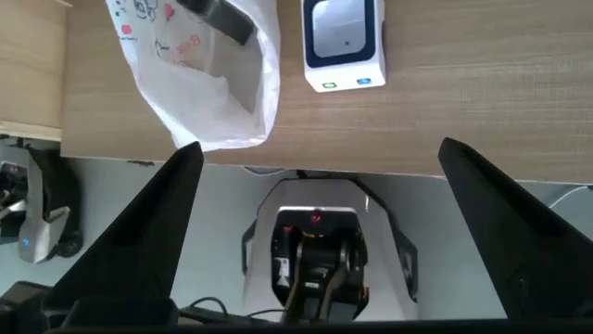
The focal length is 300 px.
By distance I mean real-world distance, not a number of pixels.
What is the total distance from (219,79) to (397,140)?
29.4 cm

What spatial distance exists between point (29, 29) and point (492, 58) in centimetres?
83.0

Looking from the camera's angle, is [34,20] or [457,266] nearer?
[34,20]

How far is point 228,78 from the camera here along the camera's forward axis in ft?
1.629

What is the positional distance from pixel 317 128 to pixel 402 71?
0.133 m

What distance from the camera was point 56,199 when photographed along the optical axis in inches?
61.41

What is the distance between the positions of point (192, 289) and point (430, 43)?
1400 millimetres

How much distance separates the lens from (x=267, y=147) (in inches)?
18.11

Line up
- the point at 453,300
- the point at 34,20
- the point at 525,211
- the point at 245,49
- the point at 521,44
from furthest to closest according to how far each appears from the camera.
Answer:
the point at 453,300 → the point at 34,20 → the point at 245,49 → the point at 521,44 → the point at 525,211

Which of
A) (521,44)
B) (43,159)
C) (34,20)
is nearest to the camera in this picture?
(521,44)

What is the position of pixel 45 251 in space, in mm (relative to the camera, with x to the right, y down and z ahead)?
(-1279, 440, 1523)

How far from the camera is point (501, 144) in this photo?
0.345m

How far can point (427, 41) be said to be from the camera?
381 mm

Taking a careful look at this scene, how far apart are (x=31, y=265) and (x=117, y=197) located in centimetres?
82.9

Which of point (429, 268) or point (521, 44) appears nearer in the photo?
point (521, 44)

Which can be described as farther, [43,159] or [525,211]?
[43,159]

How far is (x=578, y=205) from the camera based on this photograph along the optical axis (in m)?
0.876

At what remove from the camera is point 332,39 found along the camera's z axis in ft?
1.192

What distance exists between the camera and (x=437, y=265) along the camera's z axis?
3.278ft

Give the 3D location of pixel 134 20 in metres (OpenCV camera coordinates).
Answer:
(-0.203, -0.181, 0.376)

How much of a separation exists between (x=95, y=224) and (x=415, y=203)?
1.651 m

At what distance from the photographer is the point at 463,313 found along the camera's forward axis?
38.21 inches

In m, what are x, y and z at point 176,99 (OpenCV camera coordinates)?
(-0.157, -0.086, 0.395)
